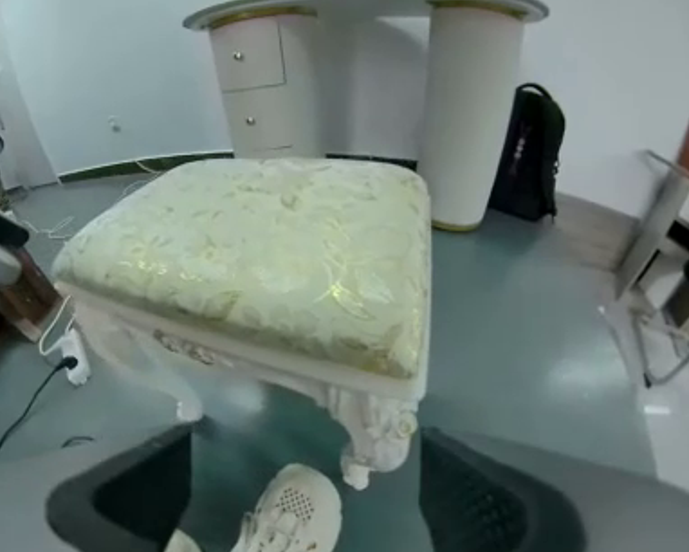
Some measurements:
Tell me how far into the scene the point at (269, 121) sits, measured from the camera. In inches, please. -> 35.0in
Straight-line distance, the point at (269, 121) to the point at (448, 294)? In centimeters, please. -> 83.5cm
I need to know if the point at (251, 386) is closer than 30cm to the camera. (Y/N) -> N
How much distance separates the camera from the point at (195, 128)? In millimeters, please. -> 1362mm
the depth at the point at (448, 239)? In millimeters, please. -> 965mm
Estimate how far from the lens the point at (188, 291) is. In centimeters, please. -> 16.5cm
